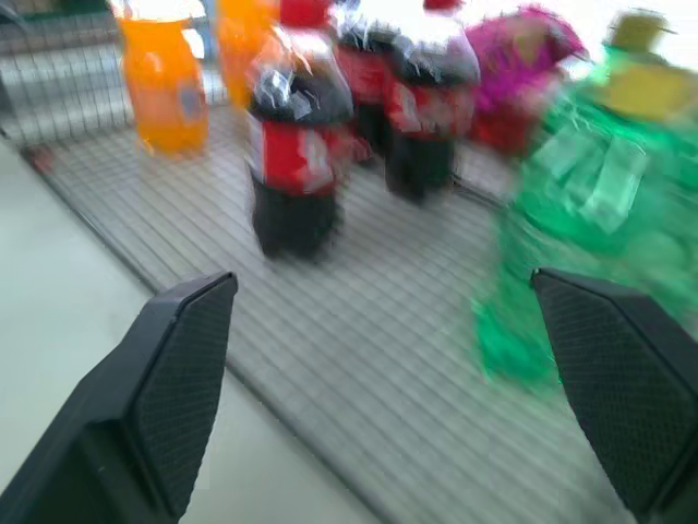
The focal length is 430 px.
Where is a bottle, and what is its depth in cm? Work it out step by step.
Location: (299, 109)
Edges: (248, 127), (343, 129)
Size in pixels = √((343 - 248)² + (129 - 127)²) = 95 px
Real size ≈ 5.6 cm
Distance = focal length × real size / size in pixels = 430 × 5.6 / 95 = 25.3 cm
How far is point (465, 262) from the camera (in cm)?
31.8
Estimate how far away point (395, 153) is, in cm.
34.8
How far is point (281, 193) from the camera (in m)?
0.27
